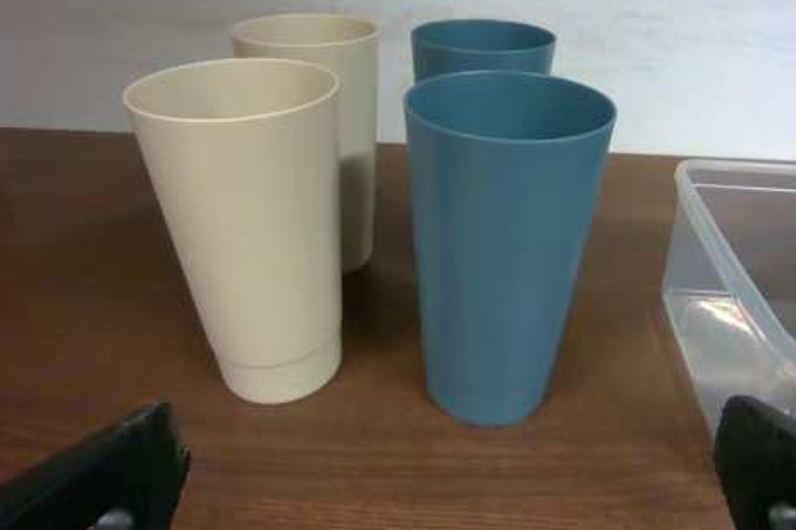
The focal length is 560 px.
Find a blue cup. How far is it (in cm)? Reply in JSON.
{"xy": [494, 245], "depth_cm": 22.8}
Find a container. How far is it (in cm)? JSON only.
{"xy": [784, 224], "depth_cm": 36.4}
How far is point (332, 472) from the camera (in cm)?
27.1
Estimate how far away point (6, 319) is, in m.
0.36
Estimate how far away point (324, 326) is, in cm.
29.7
